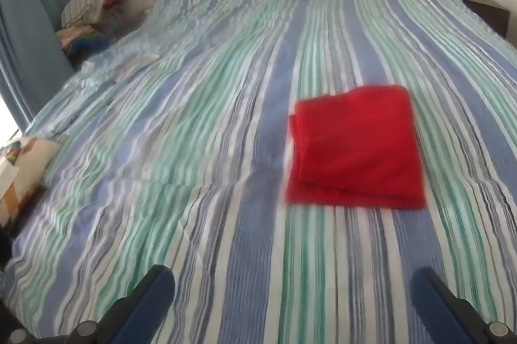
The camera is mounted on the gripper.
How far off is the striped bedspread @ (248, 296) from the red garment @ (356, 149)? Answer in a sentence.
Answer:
The vector from the red garment @ (356, 149) to the striped bedspread @ (248, 296) has a length of 25.3 cm.
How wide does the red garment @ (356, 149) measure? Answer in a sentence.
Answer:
The real width of the red garment @ (356, 149) is roughly 19.2 cm.
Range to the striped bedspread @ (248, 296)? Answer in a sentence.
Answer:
From the viewpoint of this photo, the striped bedspread @ (248, 296) is 29.3 cm away.
